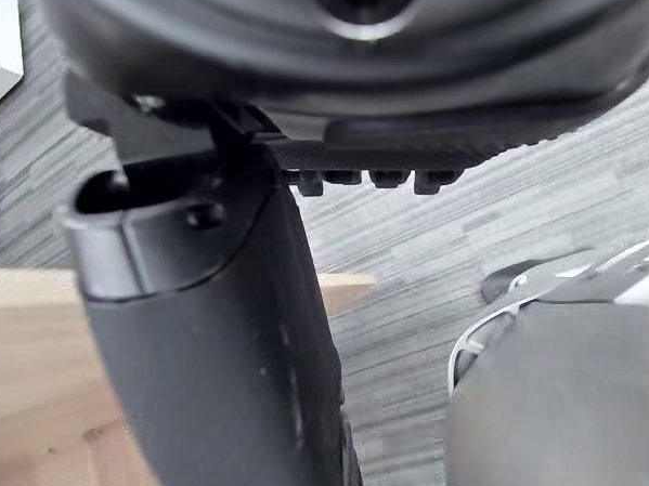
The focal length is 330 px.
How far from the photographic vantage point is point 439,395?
0.501 meters

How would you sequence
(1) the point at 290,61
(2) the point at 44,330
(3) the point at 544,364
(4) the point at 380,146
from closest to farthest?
(1) the point at 290,61
(4) the point at 380,146
(3) the point at 544,364
(2) the point at 44,330

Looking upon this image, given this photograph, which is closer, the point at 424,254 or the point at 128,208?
the point at 128,208

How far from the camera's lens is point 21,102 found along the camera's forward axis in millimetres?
1066

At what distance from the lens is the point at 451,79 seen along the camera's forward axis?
0.048m

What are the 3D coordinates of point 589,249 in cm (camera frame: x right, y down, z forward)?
(37.0, 0.9, 43.6)

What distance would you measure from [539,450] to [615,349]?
35 millimetres

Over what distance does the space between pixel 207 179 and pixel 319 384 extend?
0.171 ft

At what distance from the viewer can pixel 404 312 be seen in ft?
1.751

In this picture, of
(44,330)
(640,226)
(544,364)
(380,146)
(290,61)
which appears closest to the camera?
(290,61)

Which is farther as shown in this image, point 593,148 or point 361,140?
point 593,148

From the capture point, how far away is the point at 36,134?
1008mm

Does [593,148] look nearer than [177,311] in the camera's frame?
No

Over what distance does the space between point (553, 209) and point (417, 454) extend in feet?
1.416

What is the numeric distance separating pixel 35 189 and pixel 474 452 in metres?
1.296

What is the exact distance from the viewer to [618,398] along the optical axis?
7.1 centimetres

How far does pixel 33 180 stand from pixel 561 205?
133.8 centimetres

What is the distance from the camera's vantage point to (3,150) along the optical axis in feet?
3.589

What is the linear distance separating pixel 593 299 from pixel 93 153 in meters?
1.077

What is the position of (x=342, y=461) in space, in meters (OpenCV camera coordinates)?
(0.005, 0.059, 0.085)

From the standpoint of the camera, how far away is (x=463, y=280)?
50.1cm

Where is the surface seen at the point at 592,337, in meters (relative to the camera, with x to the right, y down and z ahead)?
(0.076, 0.027, 0.088)

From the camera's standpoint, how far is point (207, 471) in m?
0.060
